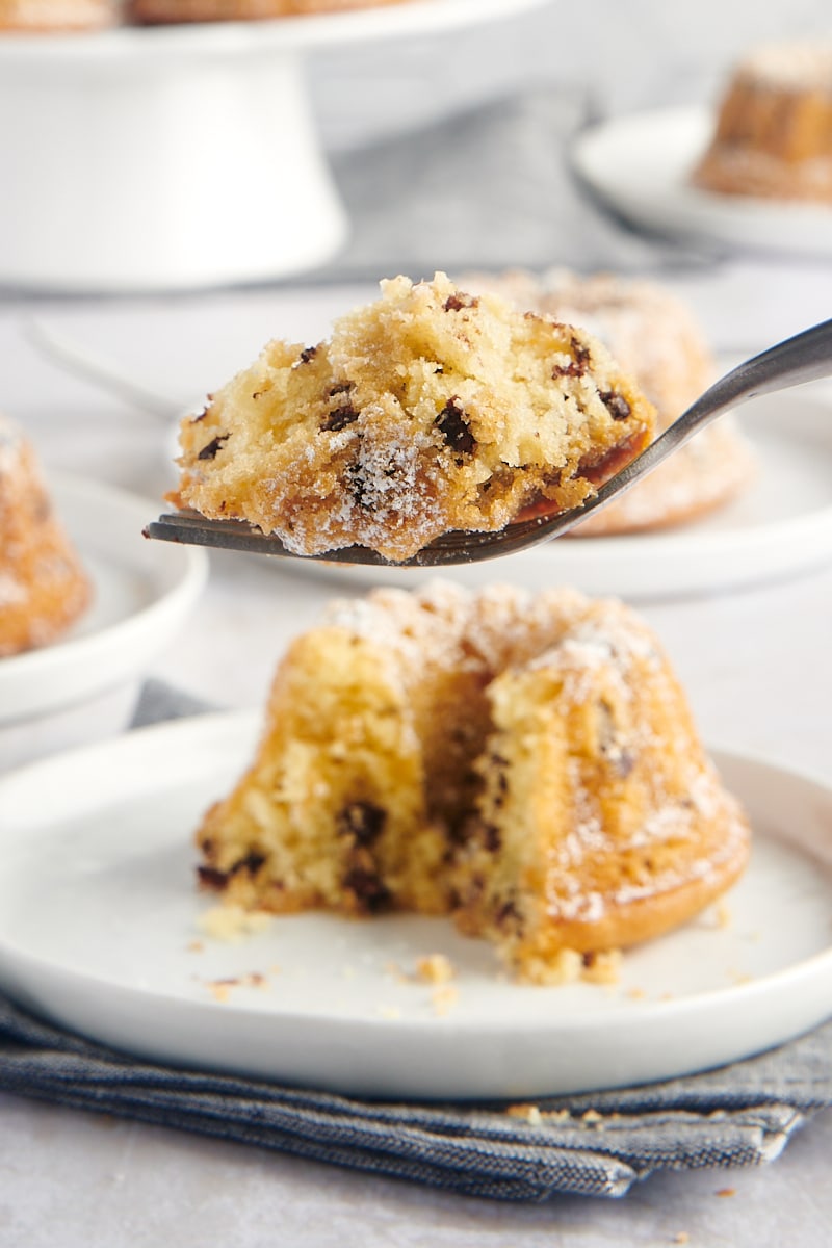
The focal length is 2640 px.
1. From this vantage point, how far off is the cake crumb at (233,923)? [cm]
44.1 centimetres
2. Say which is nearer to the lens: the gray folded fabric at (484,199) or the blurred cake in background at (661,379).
the blurred cake in background
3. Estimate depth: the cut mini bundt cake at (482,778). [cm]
46.8 centimetres
